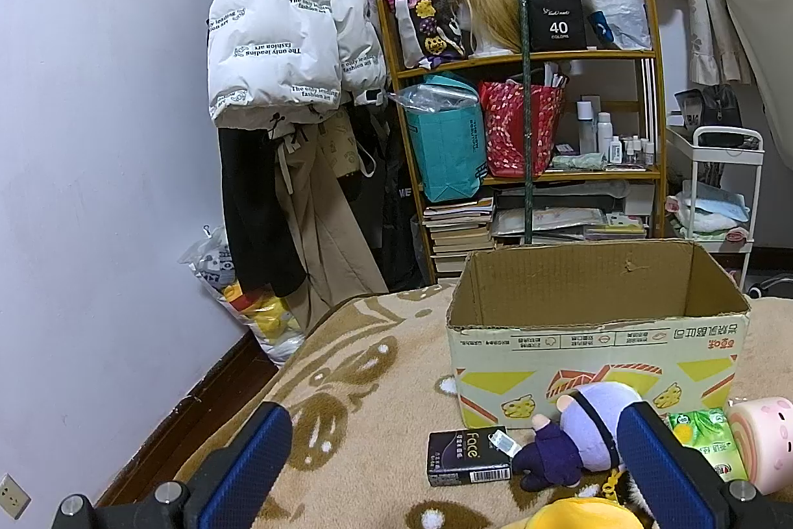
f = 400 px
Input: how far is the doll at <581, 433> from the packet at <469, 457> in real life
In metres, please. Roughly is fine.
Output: 0.09 m
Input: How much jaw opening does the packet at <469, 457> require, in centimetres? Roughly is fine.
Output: 6 cm
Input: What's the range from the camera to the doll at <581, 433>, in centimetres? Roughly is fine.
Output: 26 cm
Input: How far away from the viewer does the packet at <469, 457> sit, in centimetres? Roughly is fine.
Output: 29 cm
